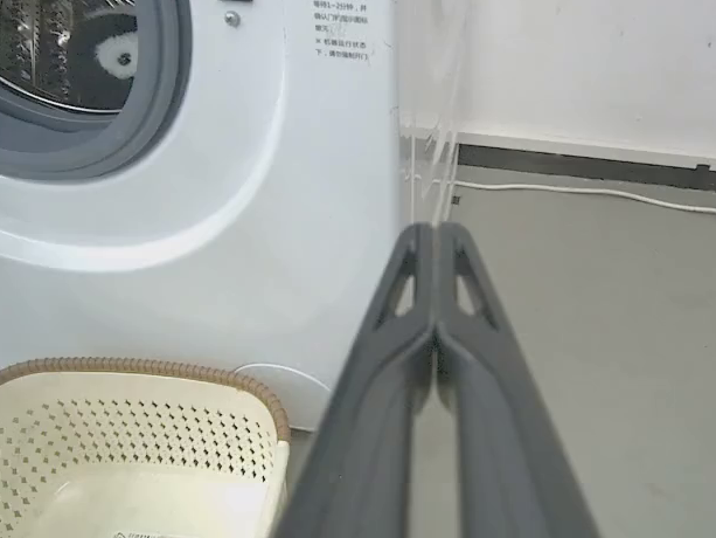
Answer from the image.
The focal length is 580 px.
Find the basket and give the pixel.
(60, 480)
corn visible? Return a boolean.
False
